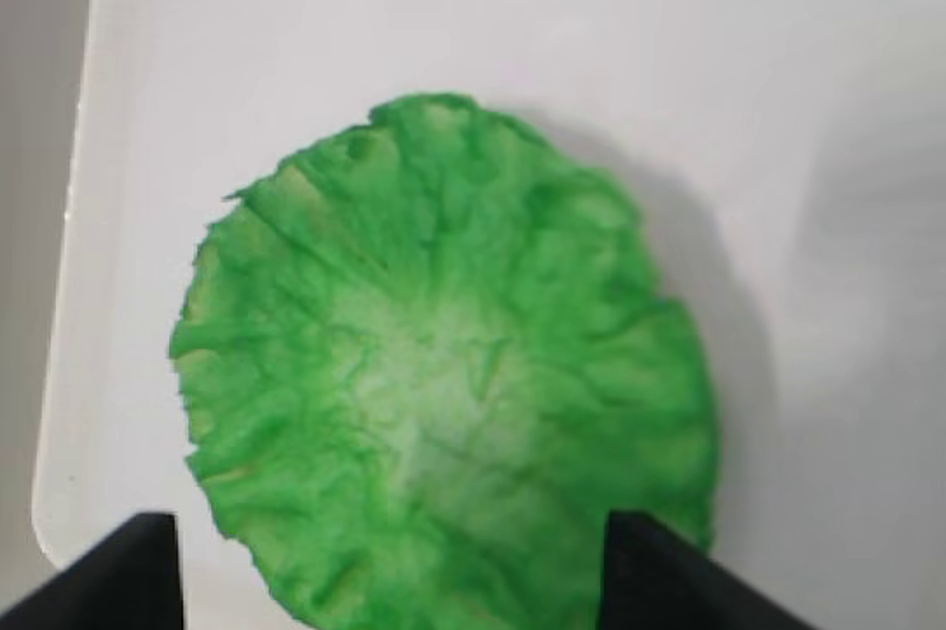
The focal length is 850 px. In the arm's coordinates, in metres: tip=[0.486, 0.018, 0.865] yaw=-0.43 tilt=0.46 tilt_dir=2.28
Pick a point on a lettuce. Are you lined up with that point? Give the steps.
Lettuce: at (440, 367)
Going straight down, the gripper lands at: (495, 474)
Gap right in the image ≈ -0.013 m
Gap up in the image ≈ 0.021 m
Image right, in the arm's axes = (cos(yaw), sin(yaw)) = (cos(-0.43), sin(-0.43)) = (0.909, -0.417)
Image up, in the arm's axes = (-sin(yaw), cos(yaw)) = (0.417, 0.909)
Move = gap right * image right + gap up * image up = -0.013 * (0.909, -0.417) + 0.021 * (0.417, 0.909) = (-0.003, 0.025) m
New position = tip + move = (0.486, 0.018) + (-0.003, 0.025) = (0.483, 0.043) m
Distance to move = sqrt((-0.003)^2 + 0.025^2) = 0.025 m
Lined up (within 0.02 m)? 0.025 >= 0.02, so no
